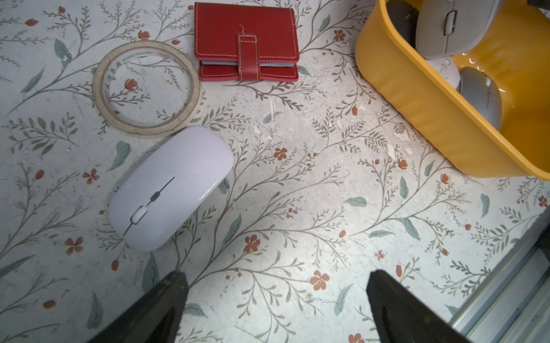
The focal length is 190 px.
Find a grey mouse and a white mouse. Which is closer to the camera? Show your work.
Grey mouse: at (478, 88), depth ~ 22.3 cm
White mouse: at (184, 170), depth ~ 16.0 cm
Compare the depths: 16.0 < 22.3
Closer: white mouse
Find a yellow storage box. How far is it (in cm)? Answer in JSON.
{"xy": [503, 50], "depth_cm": 23.7}
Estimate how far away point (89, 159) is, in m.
0.171
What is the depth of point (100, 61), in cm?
18.7
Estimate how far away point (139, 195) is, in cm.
15.1
